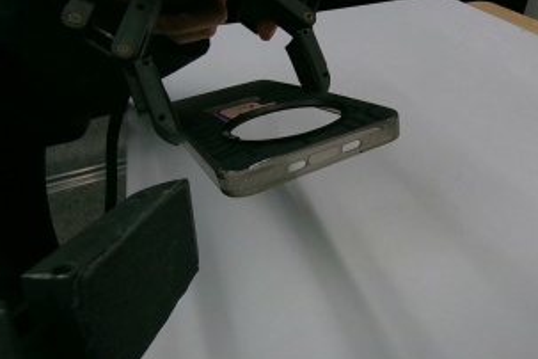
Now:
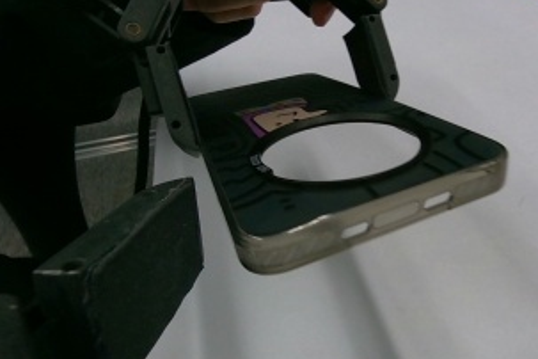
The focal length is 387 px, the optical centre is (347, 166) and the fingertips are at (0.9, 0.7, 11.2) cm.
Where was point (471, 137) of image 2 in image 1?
[375, 108]
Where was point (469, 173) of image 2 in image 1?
[371, 127]
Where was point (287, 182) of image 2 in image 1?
[250, 142]
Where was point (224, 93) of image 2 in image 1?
[191, 99]
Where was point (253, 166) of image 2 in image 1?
[225, 137]
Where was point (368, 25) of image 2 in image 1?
[303, 37]
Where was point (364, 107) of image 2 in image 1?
[304, 97]
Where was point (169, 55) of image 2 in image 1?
[152, 67]
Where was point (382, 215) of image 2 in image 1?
[314, 156]
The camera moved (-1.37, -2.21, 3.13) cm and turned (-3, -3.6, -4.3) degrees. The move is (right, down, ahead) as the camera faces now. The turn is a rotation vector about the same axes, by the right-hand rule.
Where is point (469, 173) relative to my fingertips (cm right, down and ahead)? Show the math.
Match in image 1: (371, 127)
Lens distortion: small
With the camera's turn undone = (371, 127) rotated by (3, 3.6, 4.3) degrees = (399, 109)
Disparity in x = 399 - 469 = -70 px
Pixels from centre = 399 - 347 = 52 px
Depth = (focal length * move right - pixels from centre * move ahead) / disparity = (387 * (-1.37) - 52 * 3.13) / (-70) = (-530.19 - 162.76) / (-70) = -692.95 / (-70) = 9.9 cm
Right of the camera = (x - centre x) * depth / focal length = (469 - 347) * 9.9 / 387 = 3.1 cm
Down from the camera = (y - centre y) * depth / focal length = (173 - 166) * 9.9 / 387 = 0.2 cm
Offset = (right, down, depth) - fingertips = (3.1, 0.2, 9.9) - (0.9, 0.7, 11.2) = (2.2, -0.5, -1.3) cm
Is that point where the fingertips would close? maybe
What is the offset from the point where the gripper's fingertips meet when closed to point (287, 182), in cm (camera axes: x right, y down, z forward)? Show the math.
Match in image 1: (250, 142)
Lens distortion: small
With the camera's turn undone = (250, 142) rotated by (3, 3.6, 4.3) degrees = (278, 116)
Disparity in y = 116 - 182 = -66 px
Pixels from centre = 116 - 166 = -50 px
Depth = (focal length * move down - pixels from centre * move ahead) / disparity = (387 * (-2.21) - (-50) * 3.13) / (-66) = (-855.27 - (-156.5)) / (-66) = -698.77 / (-66) = 10.6 cm
Right of the camera = (x - centre x) * depth / focal length = (287 - 347) * 10.6 / 387 = -1.6 cm
Down from the camera = (y - centre y) * depth / focal length = (182 - 166) * 10.6 / 387 = 0.4 cm
Offset = (right, down, depth) - fingertips = (-1.6, 0.4, 10.6) - (0.9, 0.7, 11.2) = (-2.5, -0.3, -0.6) cm
Is that point where the fingertips would close? maybe
